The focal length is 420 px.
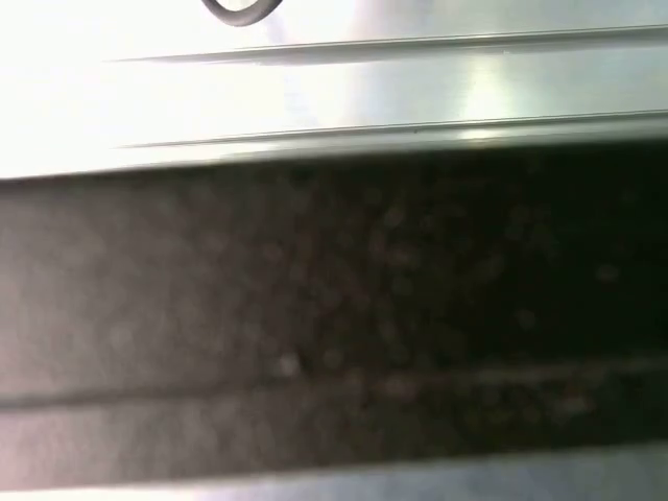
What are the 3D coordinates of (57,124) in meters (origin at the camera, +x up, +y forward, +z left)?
(0.062, 0.188, 0.126)

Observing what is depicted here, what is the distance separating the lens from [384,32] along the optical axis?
188mm

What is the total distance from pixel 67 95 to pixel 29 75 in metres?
0.019

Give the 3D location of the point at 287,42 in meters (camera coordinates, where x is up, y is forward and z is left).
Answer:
(0.099, 0.188, 0.020)

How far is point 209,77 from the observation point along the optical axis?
0.189 meters

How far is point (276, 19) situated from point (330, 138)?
0.199ft

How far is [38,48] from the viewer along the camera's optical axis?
0.188 m

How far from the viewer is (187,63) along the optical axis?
0.188 meters

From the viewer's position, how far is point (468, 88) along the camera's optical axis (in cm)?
19.0

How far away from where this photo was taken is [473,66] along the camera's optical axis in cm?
18.9

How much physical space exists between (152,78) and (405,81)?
0.381 ft

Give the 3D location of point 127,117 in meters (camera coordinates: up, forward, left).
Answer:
(0.065, 0.189, 0.094)

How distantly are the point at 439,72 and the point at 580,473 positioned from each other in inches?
7.17

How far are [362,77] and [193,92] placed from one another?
0.256ft

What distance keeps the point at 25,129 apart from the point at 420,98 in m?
0.183

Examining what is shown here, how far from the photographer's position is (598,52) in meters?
0.188

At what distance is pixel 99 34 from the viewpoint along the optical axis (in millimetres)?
187

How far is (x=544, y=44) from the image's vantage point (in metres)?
0.188
